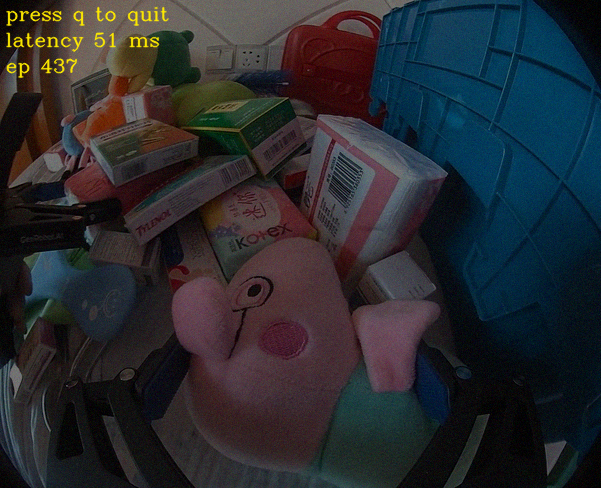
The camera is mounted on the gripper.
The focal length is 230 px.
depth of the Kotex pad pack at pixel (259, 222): 16.2cm
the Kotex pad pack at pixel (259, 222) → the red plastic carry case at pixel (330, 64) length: 41.2cm
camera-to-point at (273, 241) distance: 15.4cm
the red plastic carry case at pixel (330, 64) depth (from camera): 34.1cm
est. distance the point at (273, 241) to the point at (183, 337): 9.0cm
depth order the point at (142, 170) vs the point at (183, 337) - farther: the point at (142, 170)
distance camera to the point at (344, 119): 14.1cm
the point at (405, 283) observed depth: 12.9cm
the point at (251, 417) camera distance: 6.8cm
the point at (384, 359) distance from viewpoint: 8.0cm
